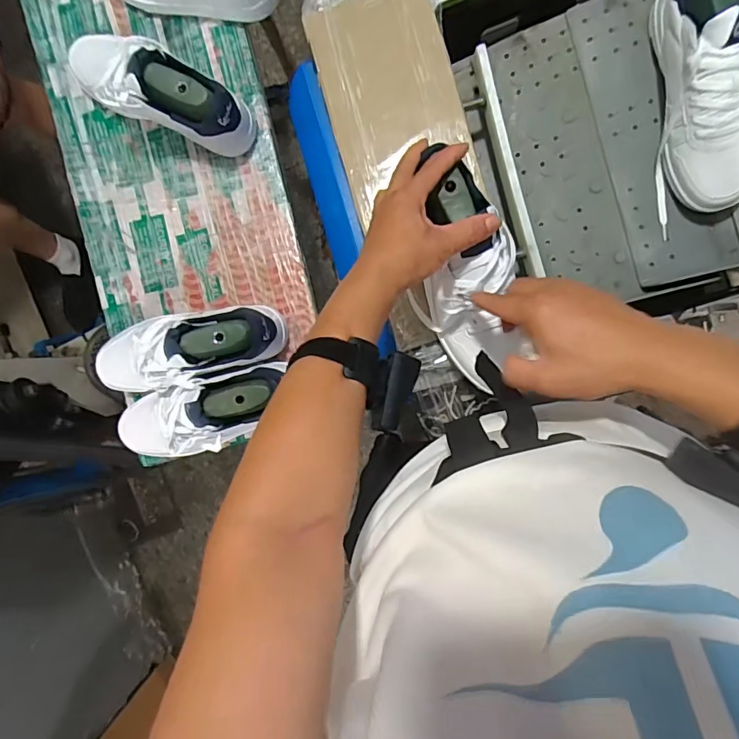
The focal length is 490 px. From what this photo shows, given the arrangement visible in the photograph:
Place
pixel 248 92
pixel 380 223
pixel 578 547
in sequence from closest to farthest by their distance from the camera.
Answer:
pixel 578 547, pixel 380 223, pixel 248 92

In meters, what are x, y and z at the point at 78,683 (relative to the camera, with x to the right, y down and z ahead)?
(-0.757, 0.816, 1.270)

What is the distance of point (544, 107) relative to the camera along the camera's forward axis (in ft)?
2.144

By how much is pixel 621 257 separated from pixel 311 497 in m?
0.539

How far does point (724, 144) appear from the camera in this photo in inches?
22.05

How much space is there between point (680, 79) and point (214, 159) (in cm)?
59.8

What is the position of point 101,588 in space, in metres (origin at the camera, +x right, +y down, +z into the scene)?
(-0.738, 0.604, 1.345)

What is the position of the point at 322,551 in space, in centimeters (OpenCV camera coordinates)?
(-3.0, 11.5, 30.8)

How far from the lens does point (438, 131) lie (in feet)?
1.974

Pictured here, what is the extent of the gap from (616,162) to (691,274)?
0.573 ft

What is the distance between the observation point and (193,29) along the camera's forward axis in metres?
0.700

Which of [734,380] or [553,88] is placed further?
[553,88]

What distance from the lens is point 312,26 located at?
611mm

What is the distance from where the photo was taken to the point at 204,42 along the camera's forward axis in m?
0.699

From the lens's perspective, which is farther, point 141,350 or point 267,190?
point 267,190

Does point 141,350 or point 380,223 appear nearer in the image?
point 380,223

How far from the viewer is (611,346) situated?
1.182 feet

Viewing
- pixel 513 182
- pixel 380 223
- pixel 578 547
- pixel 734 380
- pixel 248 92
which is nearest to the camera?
pixel 578 547

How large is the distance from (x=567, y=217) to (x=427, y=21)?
0.987 feet

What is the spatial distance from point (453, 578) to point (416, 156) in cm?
40.5

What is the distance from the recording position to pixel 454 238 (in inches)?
17.74

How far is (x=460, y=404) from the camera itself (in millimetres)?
620

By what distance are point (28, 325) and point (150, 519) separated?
65.2 cm
